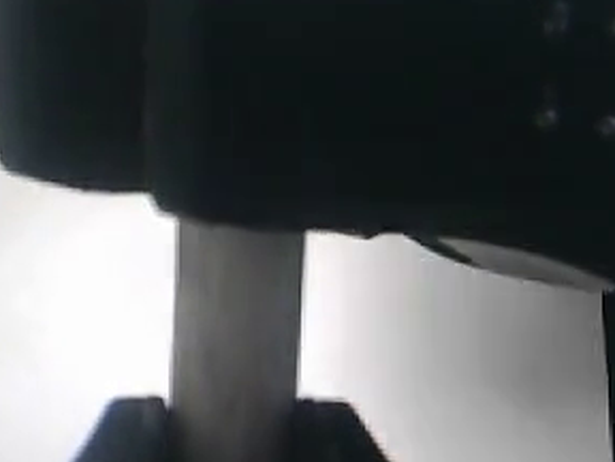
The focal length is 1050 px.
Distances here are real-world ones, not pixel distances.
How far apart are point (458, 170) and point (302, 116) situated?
0.069ft

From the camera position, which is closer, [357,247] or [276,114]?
[276,114]

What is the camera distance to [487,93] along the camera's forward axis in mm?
109

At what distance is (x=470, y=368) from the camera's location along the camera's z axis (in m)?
0.610

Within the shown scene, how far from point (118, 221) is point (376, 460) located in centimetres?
46.7

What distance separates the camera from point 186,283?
10.7cm

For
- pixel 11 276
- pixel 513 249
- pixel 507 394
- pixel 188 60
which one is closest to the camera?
pixel 188 60

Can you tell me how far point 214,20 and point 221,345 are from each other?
32 millimetres

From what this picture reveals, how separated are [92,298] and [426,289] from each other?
0.226 m

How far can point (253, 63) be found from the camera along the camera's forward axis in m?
0.095

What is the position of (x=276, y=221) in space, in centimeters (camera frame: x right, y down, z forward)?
(-0.3, -0.1, 9.8)

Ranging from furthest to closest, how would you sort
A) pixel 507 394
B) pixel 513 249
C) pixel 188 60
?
pixel 507 394 > pixel 513 249 > pixel 188 60

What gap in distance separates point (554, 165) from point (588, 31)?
0.015m

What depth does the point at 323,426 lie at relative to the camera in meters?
0.109

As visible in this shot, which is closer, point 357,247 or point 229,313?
point 229,313

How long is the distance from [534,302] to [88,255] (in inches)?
12.23

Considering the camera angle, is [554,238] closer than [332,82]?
No

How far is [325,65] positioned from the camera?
9.7 centimetres

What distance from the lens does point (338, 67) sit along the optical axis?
0.098 m

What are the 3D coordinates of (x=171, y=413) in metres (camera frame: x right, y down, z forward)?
(-0.014, 0.019, 0.108)

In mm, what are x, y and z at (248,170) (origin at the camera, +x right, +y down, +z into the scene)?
(-5, -6, 95)

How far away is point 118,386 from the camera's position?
473 millimetres

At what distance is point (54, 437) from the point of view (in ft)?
1.436
